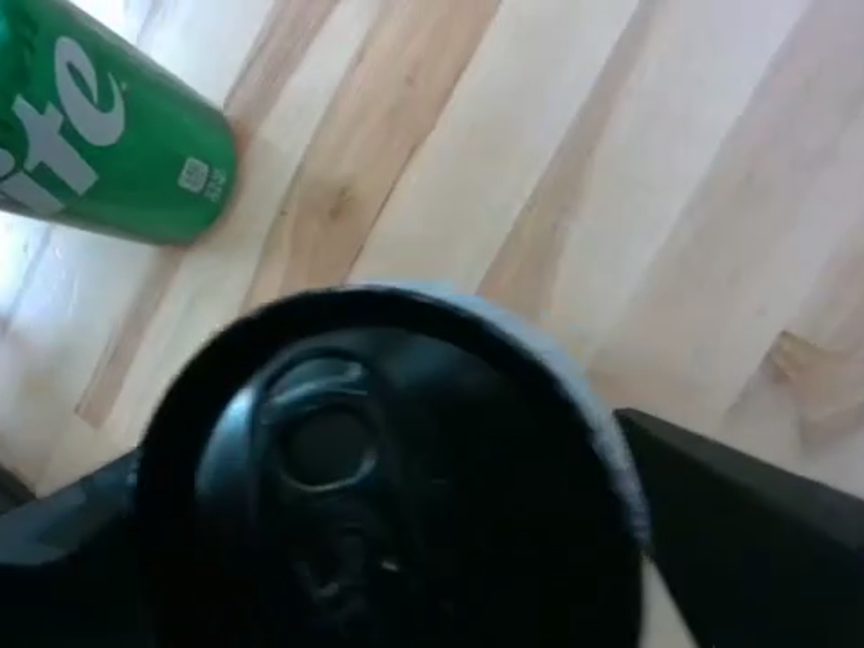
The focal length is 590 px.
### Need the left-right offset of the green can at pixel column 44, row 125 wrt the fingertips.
left 0.094 m

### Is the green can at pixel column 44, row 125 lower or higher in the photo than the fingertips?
higher

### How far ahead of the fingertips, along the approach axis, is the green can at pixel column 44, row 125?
approximately 0.060 m

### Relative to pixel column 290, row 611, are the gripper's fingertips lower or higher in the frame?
higher

